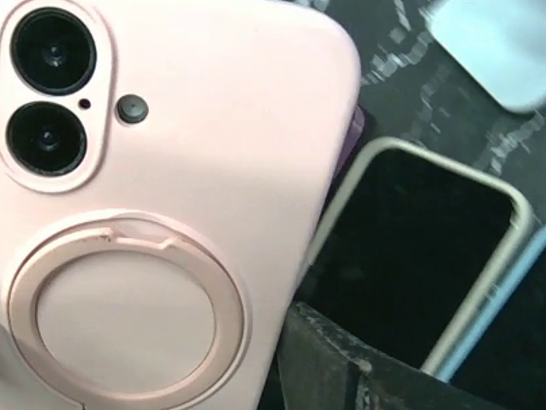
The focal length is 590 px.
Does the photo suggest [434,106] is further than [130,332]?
Yes

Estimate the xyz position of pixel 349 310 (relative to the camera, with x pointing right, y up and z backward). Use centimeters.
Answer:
(3.3, -4.8, -27.5)

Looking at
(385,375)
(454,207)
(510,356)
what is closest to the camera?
(385,375)

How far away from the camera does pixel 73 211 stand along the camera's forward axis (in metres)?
0.118

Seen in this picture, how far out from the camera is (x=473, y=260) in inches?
9.97

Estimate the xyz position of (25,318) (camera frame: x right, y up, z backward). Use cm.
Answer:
(-5.5, -2.5, -12.3)

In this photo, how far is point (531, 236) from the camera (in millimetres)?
248

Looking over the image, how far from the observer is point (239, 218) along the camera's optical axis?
0.406 feet

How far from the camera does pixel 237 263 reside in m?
0.128

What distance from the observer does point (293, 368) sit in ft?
0.427

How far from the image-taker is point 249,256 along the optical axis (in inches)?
5.02

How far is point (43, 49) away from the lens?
10.8cm

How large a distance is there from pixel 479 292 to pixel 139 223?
171 mm

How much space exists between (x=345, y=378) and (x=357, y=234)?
0.604 ft

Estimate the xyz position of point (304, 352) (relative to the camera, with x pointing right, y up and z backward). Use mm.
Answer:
(6, -30, -123)

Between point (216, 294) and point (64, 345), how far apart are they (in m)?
0.038

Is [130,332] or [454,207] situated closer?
[130,332]

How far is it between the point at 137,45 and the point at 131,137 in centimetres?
1.7

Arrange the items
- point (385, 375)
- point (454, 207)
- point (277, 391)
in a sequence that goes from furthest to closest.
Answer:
point (277, 391)
point (454, 207)
point (385, 375)

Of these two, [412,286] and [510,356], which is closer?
[510,356]

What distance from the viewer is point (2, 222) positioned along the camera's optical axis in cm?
11.7

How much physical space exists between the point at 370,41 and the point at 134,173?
0.721 ft
